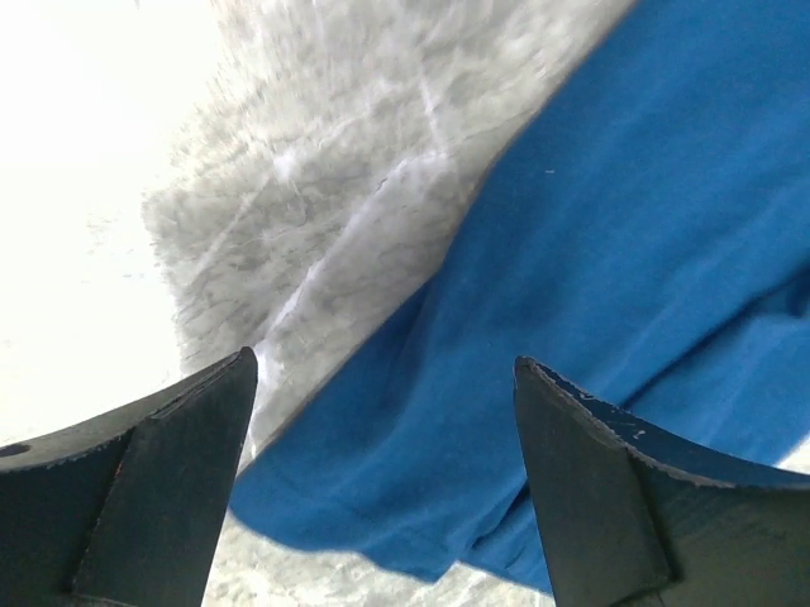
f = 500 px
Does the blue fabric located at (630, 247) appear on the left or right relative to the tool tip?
right
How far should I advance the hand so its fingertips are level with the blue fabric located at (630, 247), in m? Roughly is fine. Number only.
0.05
